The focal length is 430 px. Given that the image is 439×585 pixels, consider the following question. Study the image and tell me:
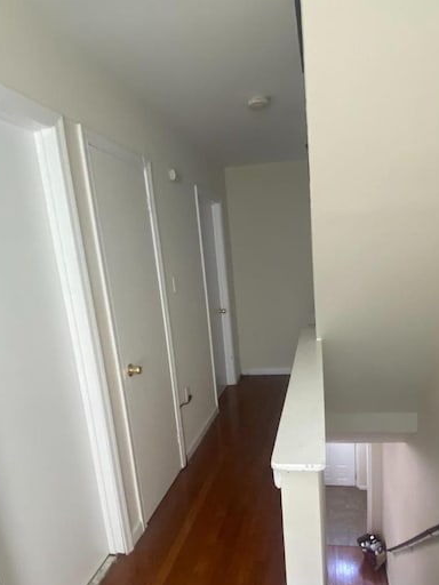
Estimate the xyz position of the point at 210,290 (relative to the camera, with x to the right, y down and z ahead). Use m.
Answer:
(-0.06, 0.01, 4.08)

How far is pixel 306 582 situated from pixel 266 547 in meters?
0.88

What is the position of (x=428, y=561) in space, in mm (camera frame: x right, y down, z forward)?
(1593, 2054, 2841)

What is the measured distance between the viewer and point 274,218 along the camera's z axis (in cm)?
472

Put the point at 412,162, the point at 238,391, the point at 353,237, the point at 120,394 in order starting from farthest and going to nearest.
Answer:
the point at 238,391
the point at 120,394
the point at 353,237
the point at 412,162

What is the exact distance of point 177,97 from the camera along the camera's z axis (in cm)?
266

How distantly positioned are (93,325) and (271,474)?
62.5 inches

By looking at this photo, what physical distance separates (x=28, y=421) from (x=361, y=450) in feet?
15.9

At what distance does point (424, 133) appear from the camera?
139 centimetres

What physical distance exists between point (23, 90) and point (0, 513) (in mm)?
1497

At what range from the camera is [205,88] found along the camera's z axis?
253cm

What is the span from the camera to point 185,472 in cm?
286

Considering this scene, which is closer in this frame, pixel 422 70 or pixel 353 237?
pixel 422 70

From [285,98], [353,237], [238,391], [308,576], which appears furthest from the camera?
[238,391]

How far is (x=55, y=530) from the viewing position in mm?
1715

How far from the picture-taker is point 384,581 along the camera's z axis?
3970 mm

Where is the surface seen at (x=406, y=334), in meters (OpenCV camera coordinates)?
(1.07, 0.25, 2.33)

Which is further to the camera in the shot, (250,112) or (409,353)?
(250,112)

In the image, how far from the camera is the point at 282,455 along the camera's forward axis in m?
1.21

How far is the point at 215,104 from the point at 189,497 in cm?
242

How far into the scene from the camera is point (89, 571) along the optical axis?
1.90 m

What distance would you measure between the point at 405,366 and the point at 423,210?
1361 mm

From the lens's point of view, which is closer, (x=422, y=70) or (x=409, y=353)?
(x=422, y=70)
